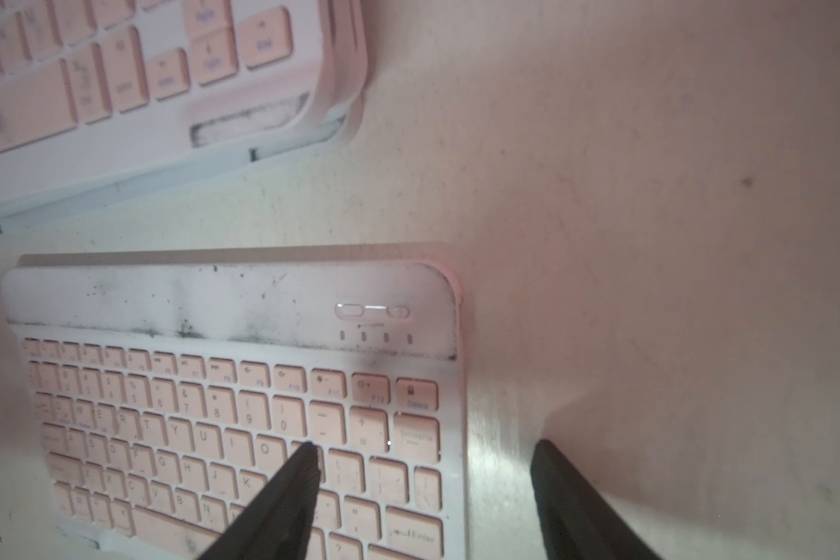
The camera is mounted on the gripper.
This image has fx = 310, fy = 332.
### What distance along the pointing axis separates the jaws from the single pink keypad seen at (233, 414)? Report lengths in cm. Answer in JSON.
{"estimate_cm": 3.3}

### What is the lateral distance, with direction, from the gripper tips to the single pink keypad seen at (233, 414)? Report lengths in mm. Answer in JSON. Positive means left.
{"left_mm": 82}

